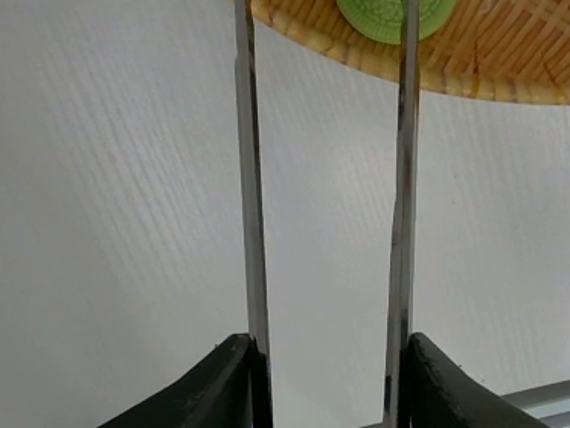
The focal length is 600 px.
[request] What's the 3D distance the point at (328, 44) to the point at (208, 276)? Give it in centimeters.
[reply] 12.6
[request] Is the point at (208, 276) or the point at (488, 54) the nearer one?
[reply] point at (488, 54)
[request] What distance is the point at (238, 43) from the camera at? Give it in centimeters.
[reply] 23.6
